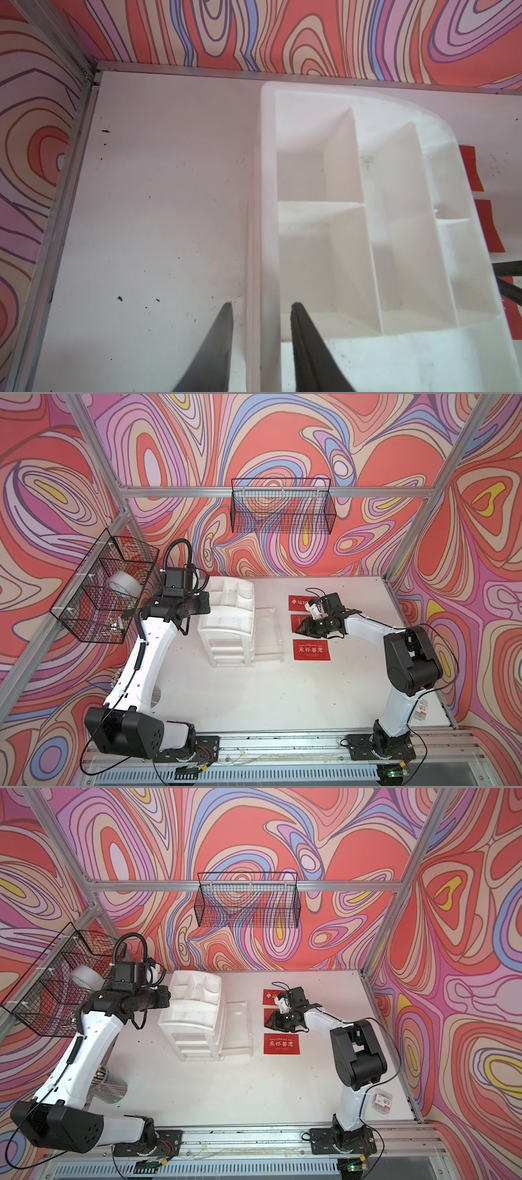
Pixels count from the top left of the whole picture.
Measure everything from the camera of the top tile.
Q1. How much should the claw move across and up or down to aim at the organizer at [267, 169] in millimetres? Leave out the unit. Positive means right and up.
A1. [+3, +45]

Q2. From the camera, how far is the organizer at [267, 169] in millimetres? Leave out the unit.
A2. 118

